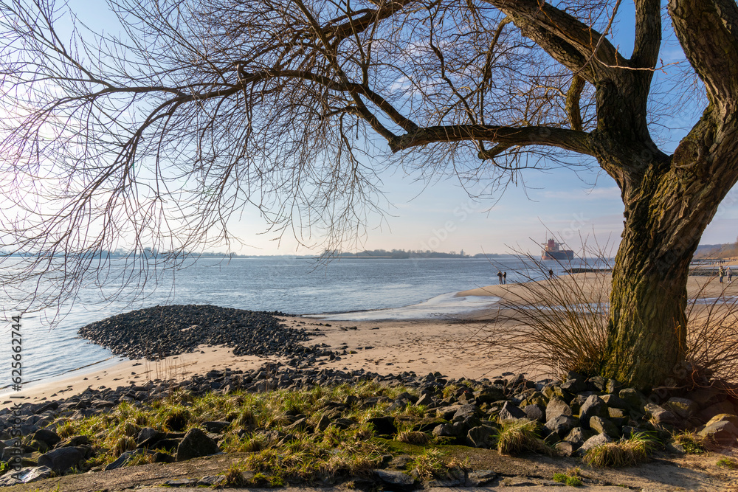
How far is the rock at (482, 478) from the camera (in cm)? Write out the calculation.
Endpoints: (466, 477), (496, 477)
Actual size ≈ 22.4 cm
Apparent size = 496 - 466 = 30 px
Focal length ≈ 400 px
Distance from the camera = focal length × actual size / apparent size = 400 × 22.4 / 30 = 298.7 cm
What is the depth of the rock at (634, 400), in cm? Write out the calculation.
Endpoints: (619, 391), (645, 405)
Actual size ≈ 30.2 cm
Apparent size = √((645 - 619)² + (405 - 391)²) = 30 px
Distance from the camera = focal length × actual size / apparent size = 400 × 30.2 / 30 = 402.7 cm
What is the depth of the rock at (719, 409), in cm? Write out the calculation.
Endpoints: (699, 416), (734, 405)
Actual size ≈ 36.7 cm
Apparent size = √((734 - 699)² + (416 - 405)²) = 37 px
Distance from the camera = focal length × actual size / apparent size = 400 × 36.7 / 37 = 396.8 cm
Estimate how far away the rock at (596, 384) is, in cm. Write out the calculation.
Endpoints: (585, 381), (607, 381)
Actual size ≈ 24.9 cm
Apparent size = 607 - 585 = 22 px
Distance from the camera = focal length × actual size / apparent size = 400 × 24.9 / 22 = 452.7 cm
